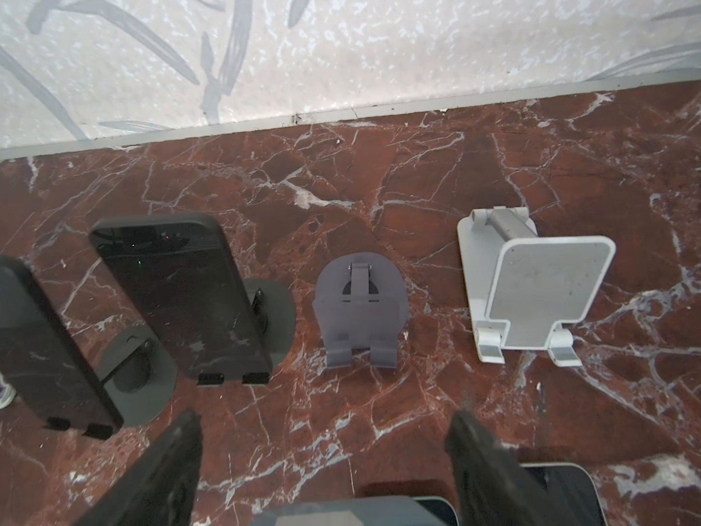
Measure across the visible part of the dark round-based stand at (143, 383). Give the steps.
Real size ≈ 8.5 cm
Opposite edges: (118, 334), (159, 413)
Apparent size = √((159 − 118)² + (413 − 334)²) = 89 px
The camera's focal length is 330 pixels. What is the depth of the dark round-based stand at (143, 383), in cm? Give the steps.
Depth = focal length × real size ÷ apparent size = 330 × 8.5 ÷ 89 = 31.5 cm
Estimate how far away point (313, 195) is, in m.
0.355
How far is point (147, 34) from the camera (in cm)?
35.3
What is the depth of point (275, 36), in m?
0.351
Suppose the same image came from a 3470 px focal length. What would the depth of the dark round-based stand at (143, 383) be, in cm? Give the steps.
Depth = focal length × real size ÷ apparent size = 3470 × 8.5 ÷ 89 = 331.4 cm
